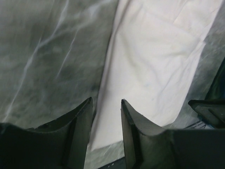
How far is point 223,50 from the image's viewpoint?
44.7 centimetres

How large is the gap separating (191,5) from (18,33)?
0.266 meters

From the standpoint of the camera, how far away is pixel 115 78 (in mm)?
193

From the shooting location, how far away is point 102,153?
0.850 ft

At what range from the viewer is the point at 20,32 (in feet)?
0.383

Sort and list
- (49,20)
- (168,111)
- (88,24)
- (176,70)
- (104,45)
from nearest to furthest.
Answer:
(49,20)
(88,24)
(104,45)
(176,70)
(168,111)

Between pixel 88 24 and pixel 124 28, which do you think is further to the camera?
pixel 124 28

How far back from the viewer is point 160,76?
246mm

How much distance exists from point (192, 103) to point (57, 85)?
31.9cm

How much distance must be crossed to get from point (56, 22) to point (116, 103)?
0.425 feet

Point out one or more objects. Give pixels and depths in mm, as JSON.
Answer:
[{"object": "cream-white shirt", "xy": [154, 59], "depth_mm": 224}]

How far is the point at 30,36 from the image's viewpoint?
0.401 feet

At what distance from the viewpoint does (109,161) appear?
0.927 ft

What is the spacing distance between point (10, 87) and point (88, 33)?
95 millimetres

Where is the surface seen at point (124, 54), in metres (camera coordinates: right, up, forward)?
(0.017, 0.042, 0.186)

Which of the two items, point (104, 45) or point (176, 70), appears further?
point (176, 70)

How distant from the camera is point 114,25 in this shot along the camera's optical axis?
16.8cm

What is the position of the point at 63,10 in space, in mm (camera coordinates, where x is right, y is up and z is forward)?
(-46, 71, 129)
